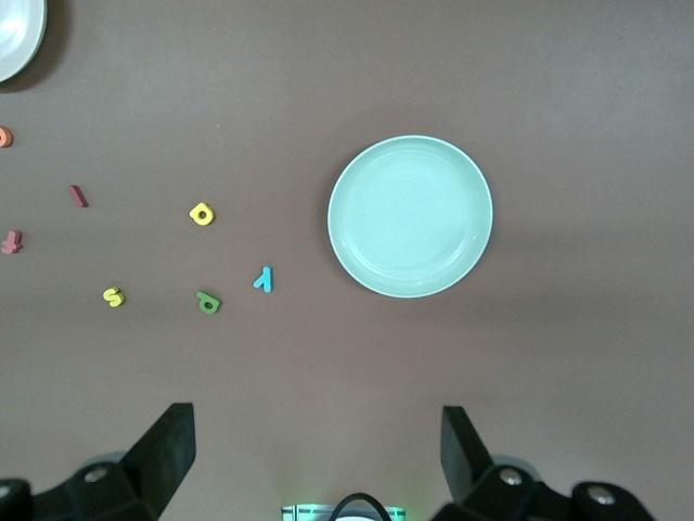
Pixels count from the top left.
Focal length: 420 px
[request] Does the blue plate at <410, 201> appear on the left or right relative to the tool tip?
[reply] right
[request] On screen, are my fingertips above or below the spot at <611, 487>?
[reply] above
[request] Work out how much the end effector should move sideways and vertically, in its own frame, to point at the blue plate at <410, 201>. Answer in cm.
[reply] 9.0 to the right; 9.3 up
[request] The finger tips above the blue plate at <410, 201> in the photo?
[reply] no
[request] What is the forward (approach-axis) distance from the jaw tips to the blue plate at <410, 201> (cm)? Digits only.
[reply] 36.9
